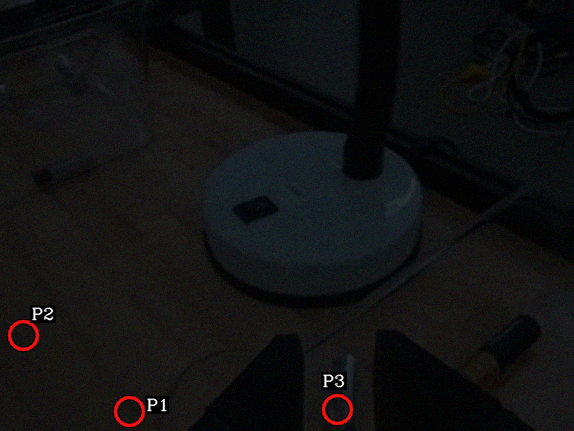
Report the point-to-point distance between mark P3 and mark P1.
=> 9.4 cm
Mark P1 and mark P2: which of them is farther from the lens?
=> mark P2
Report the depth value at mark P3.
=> 25.1 cm
